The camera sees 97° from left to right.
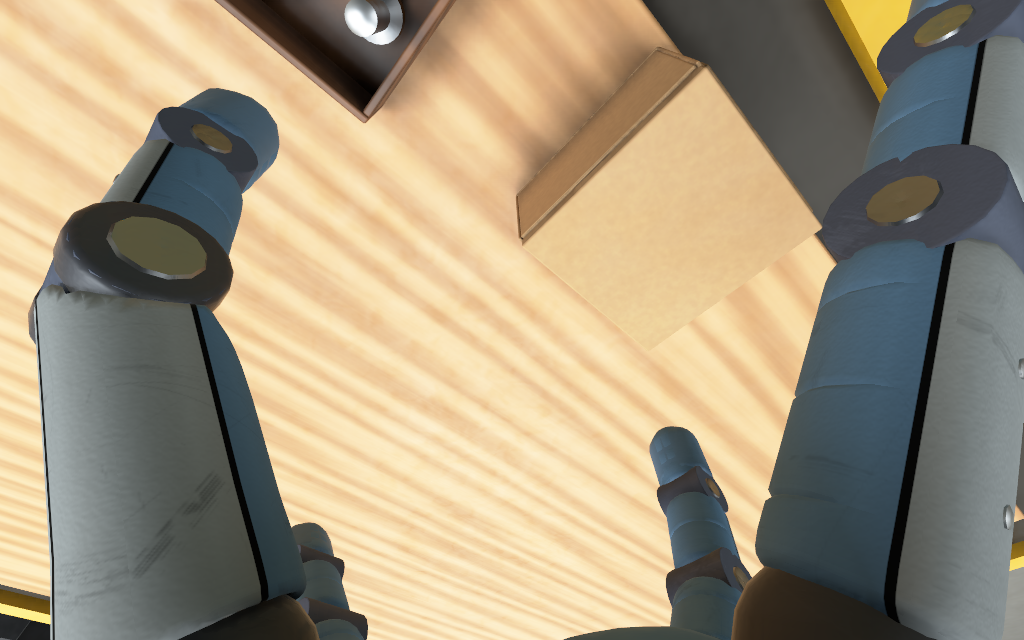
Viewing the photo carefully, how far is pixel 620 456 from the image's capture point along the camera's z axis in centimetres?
64.1

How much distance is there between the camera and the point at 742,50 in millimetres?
371

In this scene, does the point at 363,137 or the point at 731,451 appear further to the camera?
the point at 731,451

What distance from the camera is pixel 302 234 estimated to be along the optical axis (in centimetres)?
43.1

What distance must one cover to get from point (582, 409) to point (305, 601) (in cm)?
48.6

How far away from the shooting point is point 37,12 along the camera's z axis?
0.33 metres

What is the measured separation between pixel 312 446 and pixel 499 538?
35.2 centimetres

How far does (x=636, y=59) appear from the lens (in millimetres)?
350

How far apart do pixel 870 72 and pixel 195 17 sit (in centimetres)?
52.8

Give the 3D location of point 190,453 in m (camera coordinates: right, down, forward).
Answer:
(-0.032, 0.013, 0.045)

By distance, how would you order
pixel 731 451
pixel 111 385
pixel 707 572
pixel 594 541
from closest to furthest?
pixel 111 385, pixel 707 572, pixel 731 451, pixel 594 541

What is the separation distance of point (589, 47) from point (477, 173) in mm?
131

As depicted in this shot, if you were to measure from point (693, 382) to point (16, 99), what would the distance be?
0.69m

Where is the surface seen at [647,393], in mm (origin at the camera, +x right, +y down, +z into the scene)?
(170, 92, 567)

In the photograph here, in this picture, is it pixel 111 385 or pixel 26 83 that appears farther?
pixel 26 83

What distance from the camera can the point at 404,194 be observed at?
1.345ft

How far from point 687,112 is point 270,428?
1.940 feet

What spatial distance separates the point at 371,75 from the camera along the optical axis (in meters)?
0.35

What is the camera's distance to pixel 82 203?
1.341ft

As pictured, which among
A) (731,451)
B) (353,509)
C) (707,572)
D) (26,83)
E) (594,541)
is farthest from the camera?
(594,541)

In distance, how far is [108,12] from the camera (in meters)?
0.33

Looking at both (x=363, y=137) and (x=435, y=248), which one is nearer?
(x=363, y=137)

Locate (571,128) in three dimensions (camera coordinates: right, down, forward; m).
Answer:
(0.050, -0.161, 0.379)
